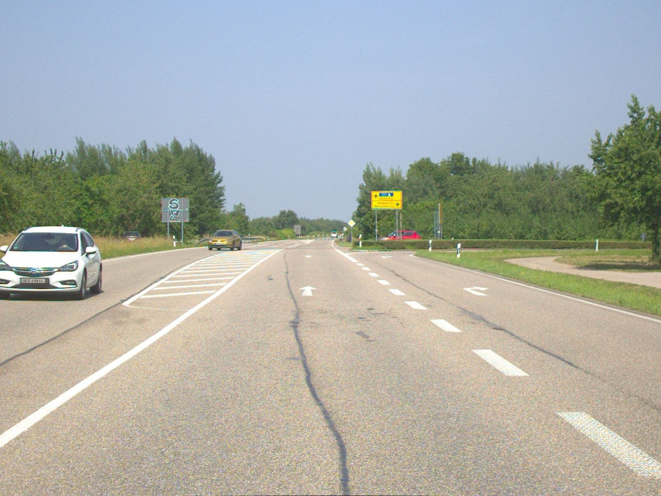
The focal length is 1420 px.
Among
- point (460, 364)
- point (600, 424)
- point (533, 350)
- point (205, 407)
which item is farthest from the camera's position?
point (533, 350)

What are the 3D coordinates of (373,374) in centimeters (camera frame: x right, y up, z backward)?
(44, -129, -1453)

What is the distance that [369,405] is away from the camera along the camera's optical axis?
1196 cm

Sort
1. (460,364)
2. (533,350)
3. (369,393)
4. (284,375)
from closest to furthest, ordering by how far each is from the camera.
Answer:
(369,393) < (284,375) < (460,364) < (533,350)

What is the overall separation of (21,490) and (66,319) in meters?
15.1

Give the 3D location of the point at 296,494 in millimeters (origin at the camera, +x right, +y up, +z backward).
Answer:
(-195, -1391, -8037)

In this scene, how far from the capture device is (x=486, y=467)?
29.3 ft

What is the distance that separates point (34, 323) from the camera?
21.9 meters

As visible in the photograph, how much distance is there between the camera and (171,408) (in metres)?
11.8

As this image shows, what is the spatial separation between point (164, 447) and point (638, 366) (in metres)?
7.48

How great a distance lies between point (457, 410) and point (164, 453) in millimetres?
3161

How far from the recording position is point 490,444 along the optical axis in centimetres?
992

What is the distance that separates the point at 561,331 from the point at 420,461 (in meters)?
12.1

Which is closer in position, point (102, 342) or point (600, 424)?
point (600, 424)

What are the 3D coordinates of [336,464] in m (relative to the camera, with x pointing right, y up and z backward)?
(0.04, -1.37, -9.01)

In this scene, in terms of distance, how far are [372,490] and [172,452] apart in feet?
6.08

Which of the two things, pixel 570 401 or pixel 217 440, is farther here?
pixel 570 401

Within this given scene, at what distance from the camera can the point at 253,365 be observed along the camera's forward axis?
15.6m

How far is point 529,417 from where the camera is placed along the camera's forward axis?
11274mm

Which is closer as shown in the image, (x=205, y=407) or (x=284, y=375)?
(x=205, y=407)

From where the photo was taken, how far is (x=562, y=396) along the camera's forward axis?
1270 centimetres

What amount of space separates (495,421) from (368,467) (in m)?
2.38

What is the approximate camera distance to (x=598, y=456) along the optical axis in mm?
9400
